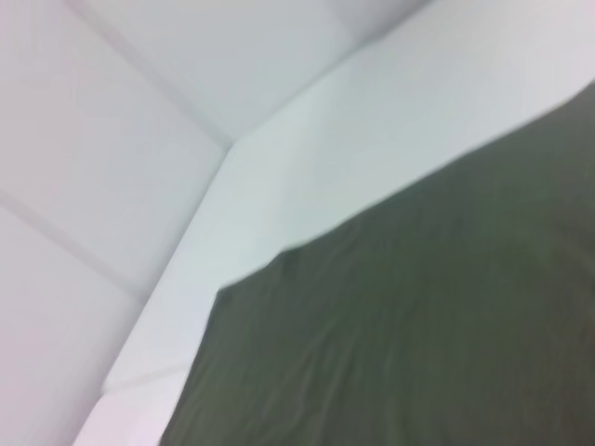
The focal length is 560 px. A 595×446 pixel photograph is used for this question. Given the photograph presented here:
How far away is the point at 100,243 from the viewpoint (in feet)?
3.256

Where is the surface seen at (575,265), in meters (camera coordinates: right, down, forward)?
(0.175, 0.027, 0.366)

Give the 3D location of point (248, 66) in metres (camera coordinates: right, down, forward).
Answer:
(-0.104, -0.302, 1.082)

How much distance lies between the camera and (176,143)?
1153 mm

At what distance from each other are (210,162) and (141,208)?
20.2 cm

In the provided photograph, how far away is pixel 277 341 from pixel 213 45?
2.216ft

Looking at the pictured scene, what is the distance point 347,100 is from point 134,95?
46.4 centimetres

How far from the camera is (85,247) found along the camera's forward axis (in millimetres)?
973

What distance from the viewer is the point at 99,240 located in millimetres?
991

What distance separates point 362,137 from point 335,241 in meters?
0.191

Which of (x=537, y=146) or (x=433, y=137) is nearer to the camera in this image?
(x=537, y=146)

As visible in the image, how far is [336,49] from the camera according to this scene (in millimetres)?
1008

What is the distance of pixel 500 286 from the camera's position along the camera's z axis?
40.2 centimetres

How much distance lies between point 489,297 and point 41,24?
0.960 meters

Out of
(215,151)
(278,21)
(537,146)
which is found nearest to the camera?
(537,146)

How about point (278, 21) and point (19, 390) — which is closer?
point (19, 390)

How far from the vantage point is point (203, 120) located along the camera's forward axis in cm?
120.6

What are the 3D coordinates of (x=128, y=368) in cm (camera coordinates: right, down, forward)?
(-26.6, 22.1, 86.6)

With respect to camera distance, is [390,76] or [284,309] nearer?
[284,309]

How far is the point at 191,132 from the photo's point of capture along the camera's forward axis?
46.74 inches

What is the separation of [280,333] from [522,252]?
27.8cm

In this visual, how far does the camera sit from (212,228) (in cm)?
100.0

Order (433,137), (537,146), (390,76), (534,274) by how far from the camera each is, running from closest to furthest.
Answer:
(534,274) → (537,146) → (433,137) → (390,76)
